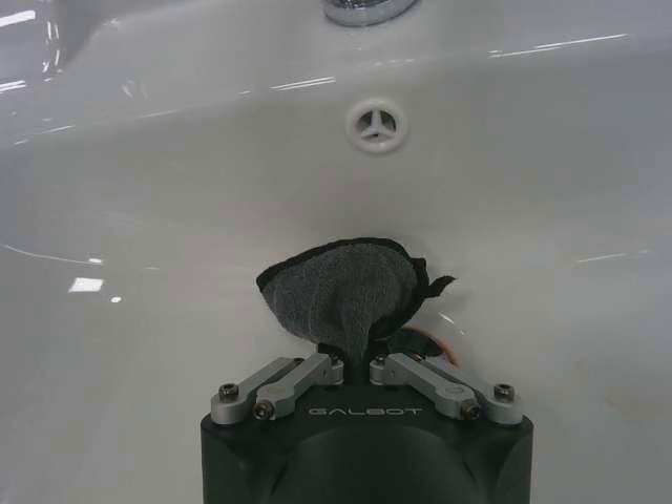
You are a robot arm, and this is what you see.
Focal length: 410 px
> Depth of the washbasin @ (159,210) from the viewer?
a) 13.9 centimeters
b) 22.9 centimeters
b
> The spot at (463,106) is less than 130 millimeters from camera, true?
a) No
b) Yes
a
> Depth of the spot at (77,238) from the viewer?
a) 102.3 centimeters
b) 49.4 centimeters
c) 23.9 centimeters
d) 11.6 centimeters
c
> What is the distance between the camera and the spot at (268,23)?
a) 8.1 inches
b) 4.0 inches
a
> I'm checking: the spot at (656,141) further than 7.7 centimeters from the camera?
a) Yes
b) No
a
